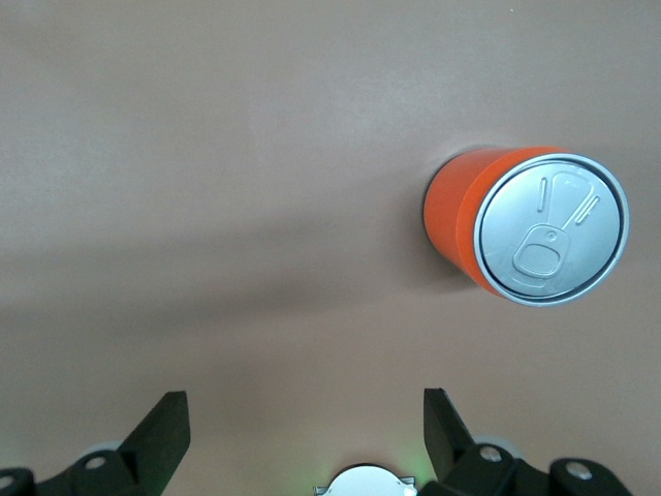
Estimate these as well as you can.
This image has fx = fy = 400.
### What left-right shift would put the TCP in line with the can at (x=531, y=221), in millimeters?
Right by 222 millimeters

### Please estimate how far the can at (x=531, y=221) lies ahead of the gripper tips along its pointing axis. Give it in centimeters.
26 centimeters

